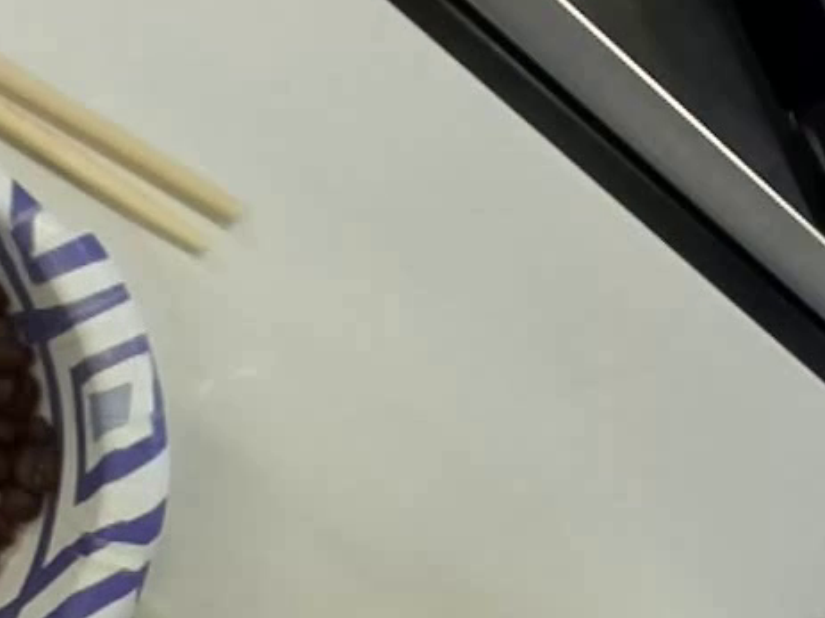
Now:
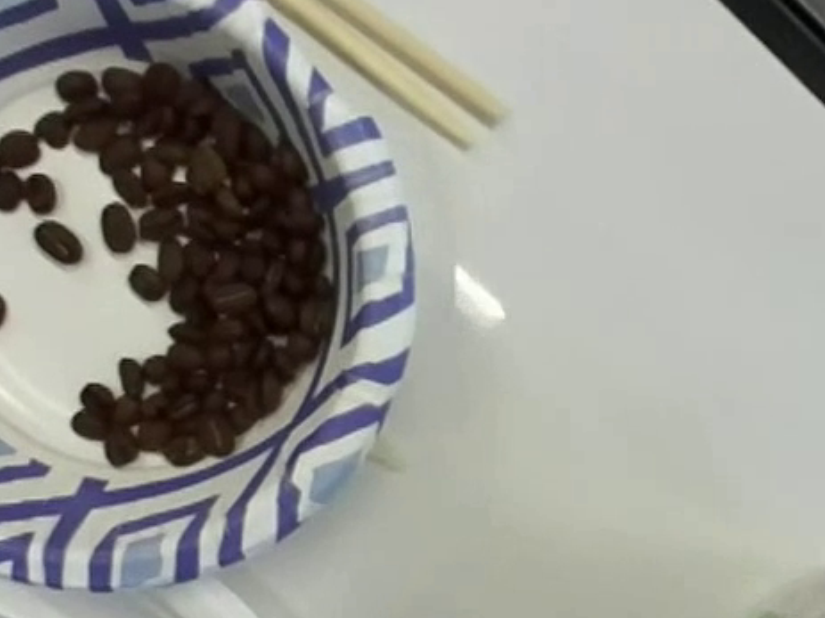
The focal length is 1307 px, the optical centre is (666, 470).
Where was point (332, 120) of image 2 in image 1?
[45, 242]
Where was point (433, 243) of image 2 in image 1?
[174, 367]
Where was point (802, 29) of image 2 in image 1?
[551, 95]
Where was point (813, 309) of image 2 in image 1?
[605, 397]
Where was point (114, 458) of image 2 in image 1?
out of view
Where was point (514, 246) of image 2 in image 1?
[265, 358]
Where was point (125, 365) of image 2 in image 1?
out of view
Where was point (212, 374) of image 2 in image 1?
out of view
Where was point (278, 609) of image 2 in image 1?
out of view
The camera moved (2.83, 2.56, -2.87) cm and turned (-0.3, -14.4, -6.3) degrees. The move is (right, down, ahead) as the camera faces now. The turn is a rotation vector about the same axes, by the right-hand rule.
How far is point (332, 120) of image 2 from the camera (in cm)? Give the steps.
Same point in image 1: (45, 242)
Lens distortion: small
Corrected for the turn = (45, 242) rotated by (0.3, 14.4, 6.3) degrees = (437, 208)
Disparity in x = 437 - 332 = 105 px
Pixels from centre = 437 - 666 = -229 px
Depth = (focal length × move right - pixels from centre × move ahead) / disparity = (1307 × 2.83 - (-229) × (-2.87)) / 105 = (3698.81 - 657.23) / 105 = 3041.58 / 105 = 29.0 cm
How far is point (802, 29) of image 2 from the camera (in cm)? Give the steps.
Same point in image 1: (551, 95)
Lens distortion: small
Corrected for the turn = (551, 95) rotated by (0.3, 14.4, 6.3) degrees = (924, 90)
Disparity in x = 924 - 802 = 122 px
Pixels from centre = 924 - 666 = 258 px
Depth = (focal length × move right - pixels from centre × move ahead) / disparity = (1307 × 2.83 - 258 × (-2.87)) / 122 = (3698.81 - (-740.46)) / 122 = 4439.27 / 122 = 36.4 cm
